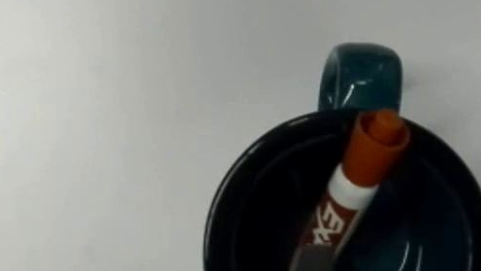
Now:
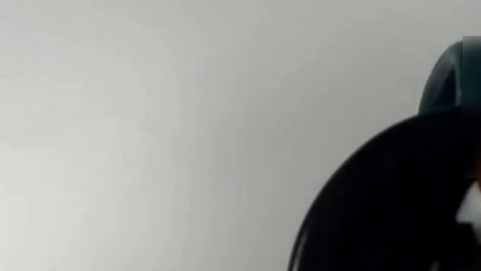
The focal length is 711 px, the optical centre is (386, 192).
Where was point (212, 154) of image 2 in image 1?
[153, 101]
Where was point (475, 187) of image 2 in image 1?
[339, 168]
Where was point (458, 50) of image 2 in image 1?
[339, 51]
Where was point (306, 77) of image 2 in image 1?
[230, 40]
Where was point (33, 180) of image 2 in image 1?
[10, 115]
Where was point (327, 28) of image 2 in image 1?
out of view
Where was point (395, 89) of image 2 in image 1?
[301, 53]
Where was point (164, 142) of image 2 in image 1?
[114, 89]
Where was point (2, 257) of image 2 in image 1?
out of view
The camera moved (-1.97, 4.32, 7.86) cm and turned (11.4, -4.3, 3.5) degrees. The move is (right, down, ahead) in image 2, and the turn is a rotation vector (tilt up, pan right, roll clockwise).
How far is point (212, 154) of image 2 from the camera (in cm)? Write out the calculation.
Same point in image 1: (153, 101)
Lens distortion: small
With the camera's turn undone = (153, 101) rotated by (-11.4, 4.3, -3.5) degrees = (211, 256)
Shift in y = 256 - 154 = 102 px
Pixels from centre = 256 - 192 = 64 px
Depth = (focal length * move down - pixels from centre * move ahead) / shift = (711 * 4.32 - 64 * 7.86) / 102 = (3071.52 - 503.04) / 102 = 2568.48 / 102 = 25.2 cm
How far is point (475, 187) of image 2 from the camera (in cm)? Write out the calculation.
Same point in image 1: (339, 168)
Lens distortion: small
With the camera's turn undone = (339, 168) rotated by (-11.4, 4.3, -3.5) degrees = (395, 312)
Shift in y = 312 - 187 = 125 px
Pixels from centre = 312 - 192 = 120 px
Depth = (focal length * move down - pixels from centre * move ahead) / shift = (711 * 4.32 - 120 * 7.86) / 125 = (3071.52 - 943.2) / 125 = 2128.32 / 125 = 17.0 cm
